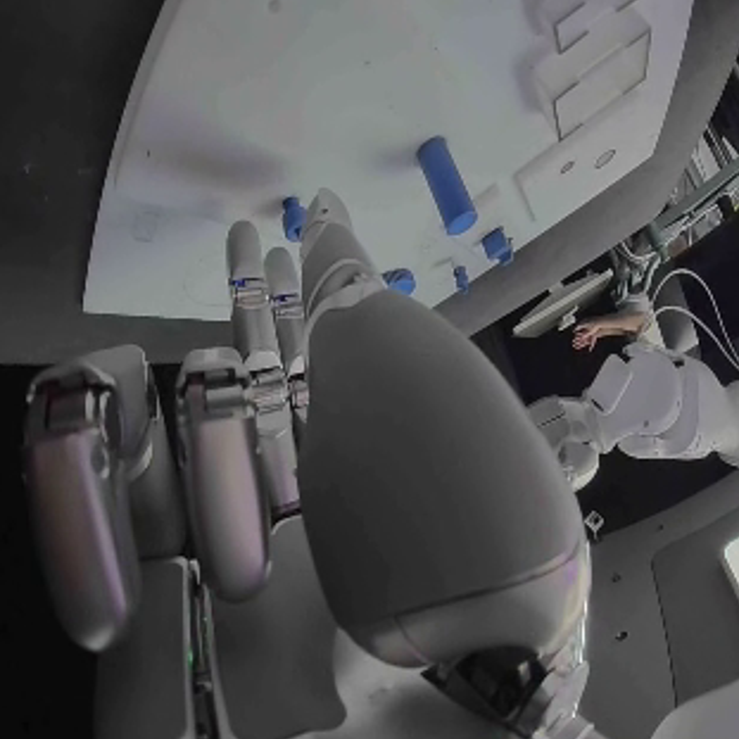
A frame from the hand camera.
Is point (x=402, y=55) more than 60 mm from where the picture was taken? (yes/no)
yes
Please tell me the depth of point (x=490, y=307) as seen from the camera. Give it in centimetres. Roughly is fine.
62 cm
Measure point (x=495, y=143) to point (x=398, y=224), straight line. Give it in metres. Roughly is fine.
0.08 m
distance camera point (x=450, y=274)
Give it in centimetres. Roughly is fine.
34 cm
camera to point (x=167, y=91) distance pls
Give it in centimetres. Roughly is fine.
7 cm
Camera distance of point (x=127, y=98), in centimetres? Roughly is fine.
8 cm
